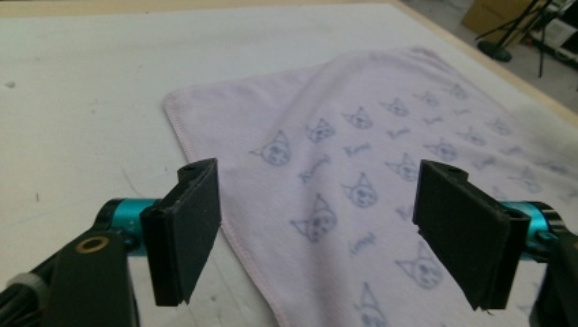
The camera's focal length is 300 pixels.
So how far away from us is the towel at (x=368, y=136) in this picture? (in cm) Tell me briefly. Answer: The depth of the towel at (x=368, y=136) is 25.6 cm.
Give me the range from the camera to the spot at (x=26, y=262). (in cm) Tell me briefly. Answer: From the viewpoint of this photo, the spot at (x=26, y=262) is 13.7 cm away.
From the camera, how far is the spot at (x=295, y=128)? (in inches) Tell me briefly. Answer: From where the picture was taken, the spot at (x=295, y=128) is about 9.5 in away.
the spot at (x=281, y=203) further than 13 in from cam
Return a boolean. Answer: false
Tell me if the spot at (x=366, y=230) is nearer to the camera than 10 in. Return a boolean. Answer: true
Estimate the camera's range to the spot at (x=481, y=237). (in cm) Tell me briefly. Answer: The distance from the camera to the spot at (x=481, y=237) is 7.2 cm.
